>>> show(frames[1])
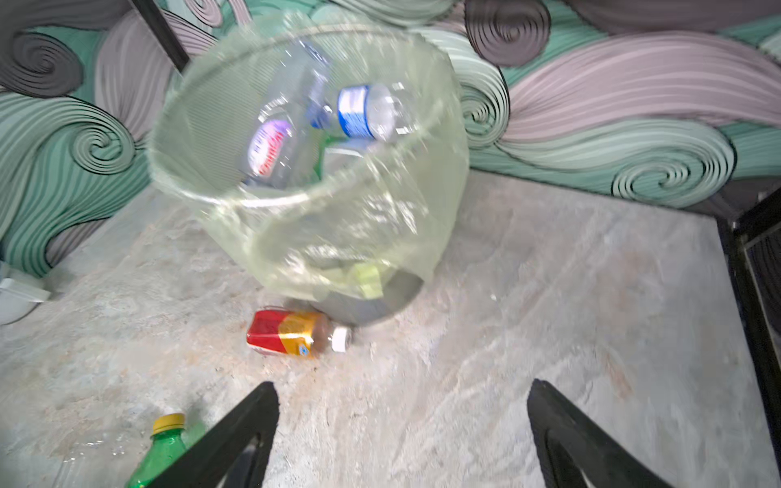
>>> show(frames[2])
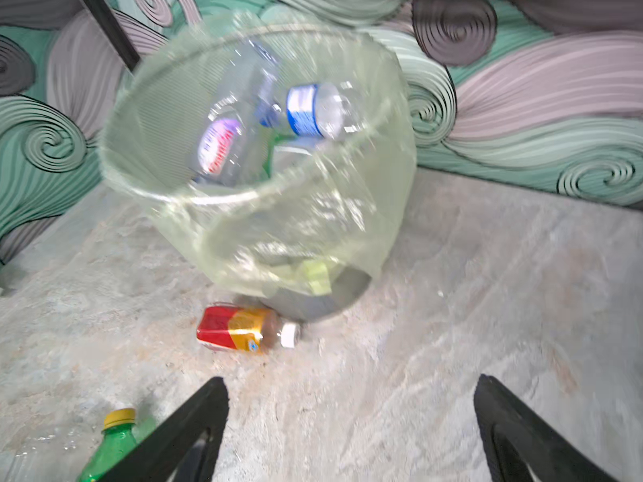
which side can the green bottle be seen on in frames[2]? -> Left.
